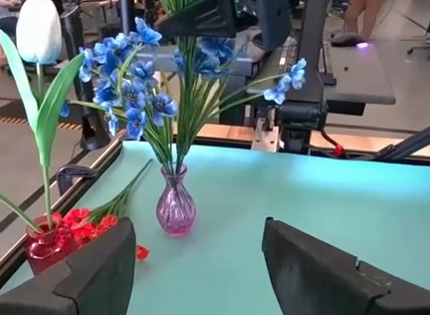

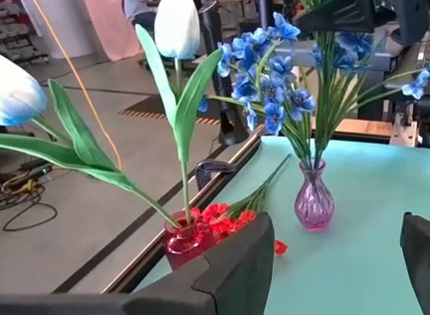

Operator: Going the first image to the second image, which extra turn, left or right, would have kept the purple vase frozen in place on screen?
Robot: right
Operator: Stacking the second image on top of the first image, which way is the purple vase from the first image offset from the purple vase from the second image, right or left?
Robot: left
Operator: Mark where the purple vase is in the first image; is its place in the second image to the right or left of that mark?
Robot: right
